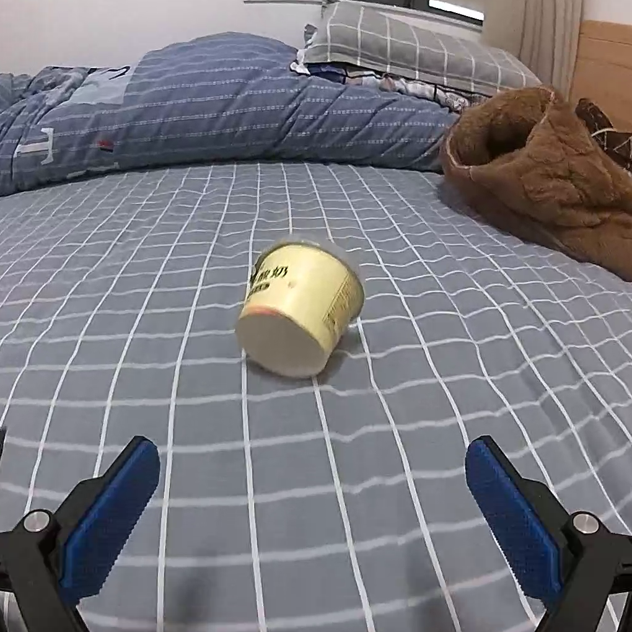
Input: To bring the brown fleece garment at (561,181) to the yellow cup, should the robot move it toward the left or the right side of the image?
Output: left
Input: Is the width of the yellow cup under 0.1 m?
Output: yes
Input: Does moving the brown fleece garment at (561,181) to where the yellow cup is mean moving it farther from the camera or closer to the camera?
Output: closer
